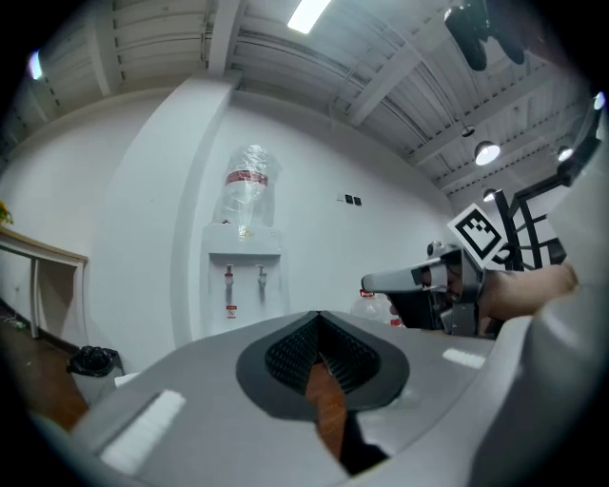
depth diff point (187,209) - the dispenser at (245,277): 7in
farther from lens, point (254,232) or point (276,199): point (276,199)
farther from camera (point (407,224) vs point (427,161)): point (427,161)
point (326,116) vs point (341,282) nearer camera: point (341,282)
distance the dispenser at (245,277) to point (427,161): 184in
distance from point (254,232) to point (341,282): 35in
